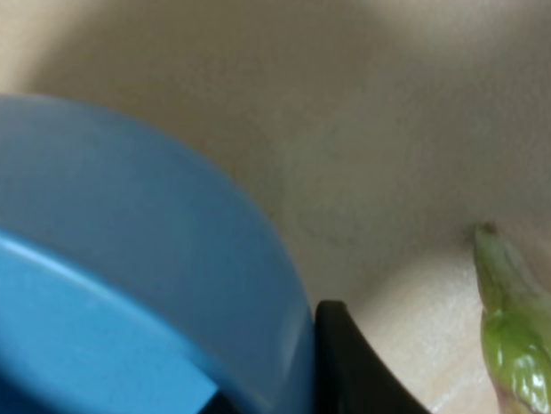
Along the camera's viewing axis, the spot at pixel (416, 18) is 131 mm out.
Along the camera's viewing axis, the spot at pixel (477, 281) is 146 mm out.
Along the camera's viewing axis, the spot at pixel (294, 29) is 135 mm out.
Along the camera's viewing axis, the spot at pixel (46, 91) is 145 mm out.
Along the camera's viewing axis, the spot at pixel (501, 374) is 135 mm out.
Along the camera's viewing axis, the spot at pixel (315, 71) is 137 mm out.
